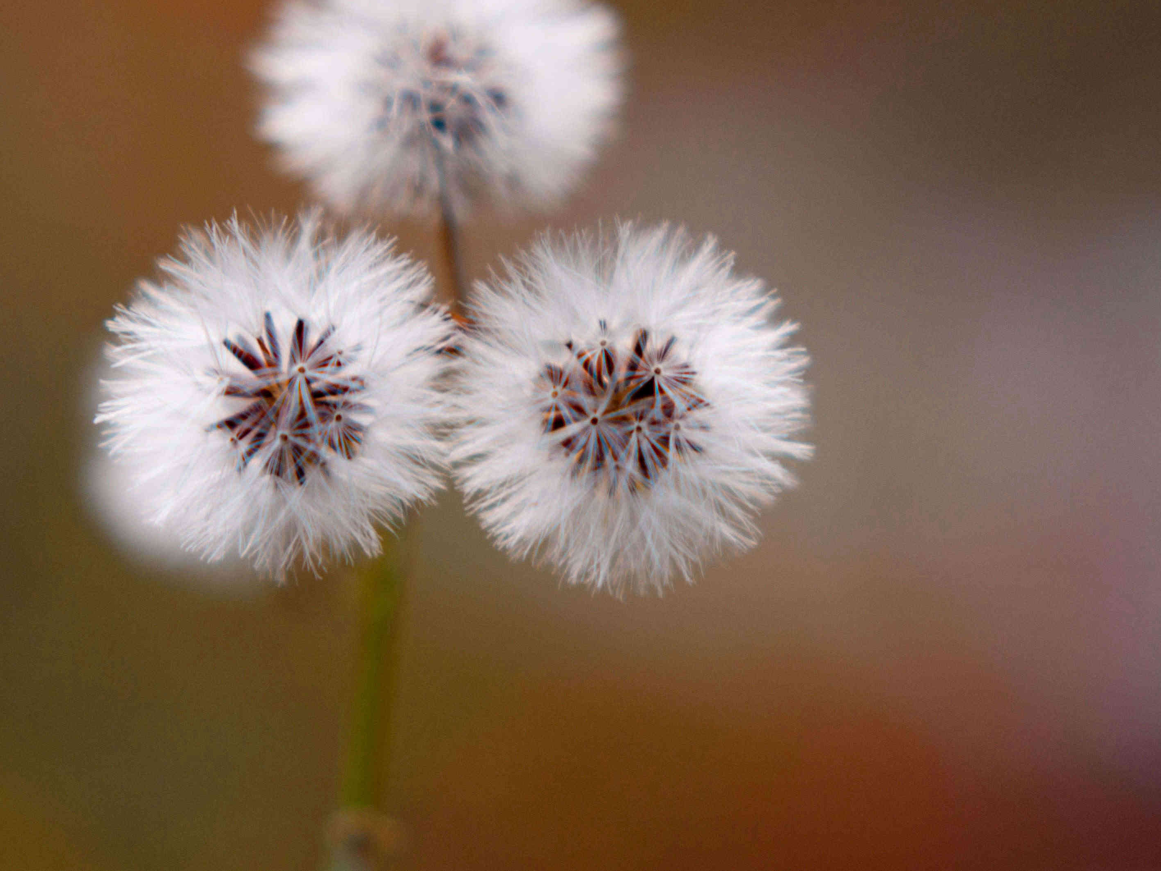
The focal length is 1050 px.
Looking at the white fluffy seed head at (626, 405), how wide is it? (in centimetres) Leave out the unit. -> 1.8
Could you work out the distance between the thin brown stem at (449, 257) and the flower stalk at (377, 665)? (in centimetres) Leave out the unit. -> 2.5
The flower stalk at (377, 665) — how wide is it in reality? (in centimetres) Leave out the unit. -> 0.2
